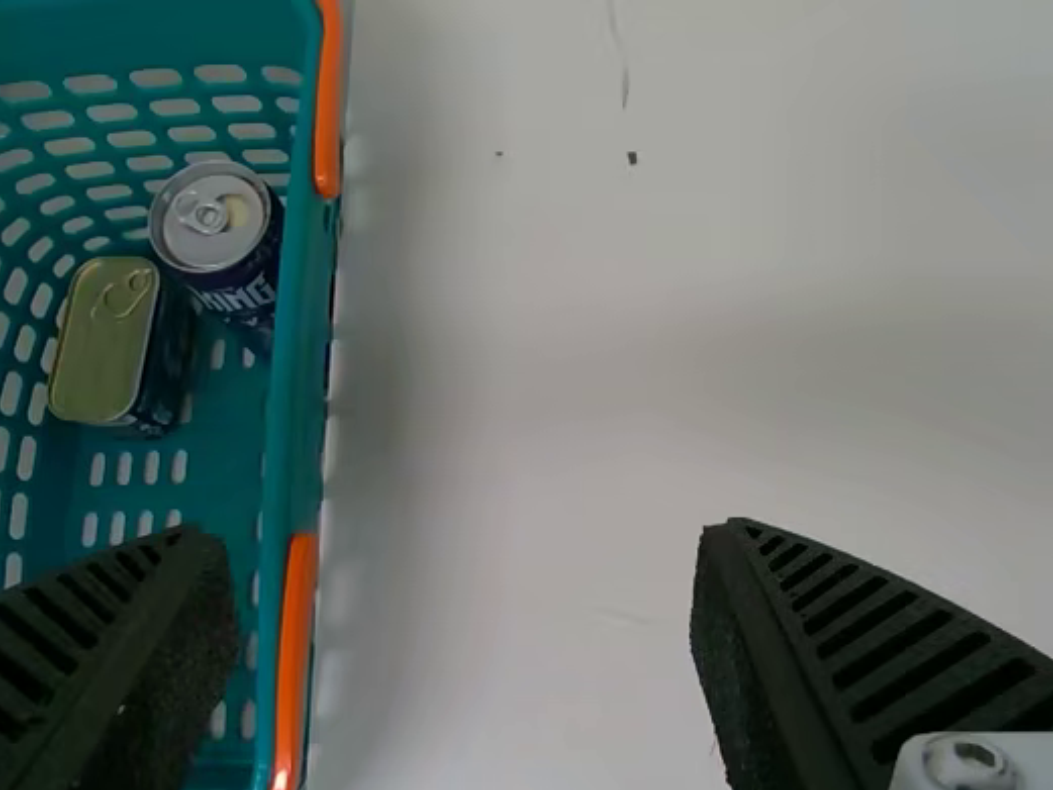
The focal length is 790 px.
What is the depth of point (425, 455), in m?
0.315
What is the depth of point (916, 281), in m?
0.313
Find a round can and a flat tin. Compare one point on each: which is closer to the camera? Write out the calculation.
Round can: pixel (215, 217), depth ≈ 33.6 cm
Flat tin: pixel (104, 344), depth ≈ 44.5 cm
Comparison: 33.6 < 44.5
Closer: round can
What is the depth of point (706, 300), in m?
0.320
